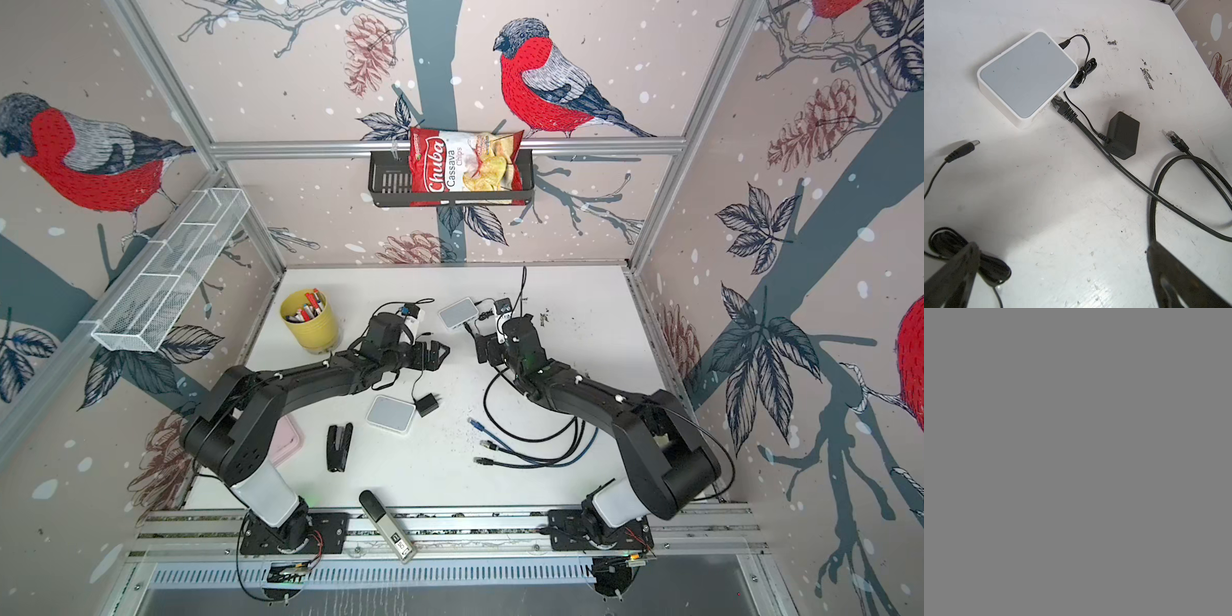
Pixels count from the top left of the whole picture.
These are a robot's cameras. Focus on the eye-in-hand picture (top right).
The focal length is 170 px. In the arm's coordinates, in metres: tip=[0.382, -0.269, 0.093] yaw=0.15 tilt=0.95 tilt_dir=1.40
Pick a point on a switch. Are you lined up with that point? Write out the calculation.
Switch: pixel (1028, 73)
Going straight down, the gripper lands at: (1026, 242)
Error right in the image ≈ -0.017 m
Error up in the image ≈ 0.157 m
Image right, in the arm's axes = (cos(yaw), sin(yaw)) = (cos(0.15), sin(0.15)) = (0.989, 0.149)
Image up, in the arm's axes = (-sin(yaw), cos(yaw)) = (-0.149, 0.989)
Move = error right * image right + error up * image up = -0.017 * (0.989, 0.149) + 0.157 * (-0.149, 0.989) = (-0.040, 0.153) m
Target = tip + move = (0.382, -0.269) + (-0.040, 0.153) = (0.342, -0.116) m
Length of the move = sqrt((-0.040)^2 + 0.153^2) = 0.158 m
Lined up (within 0.02 m)? 0.158 >= 0.02, so no
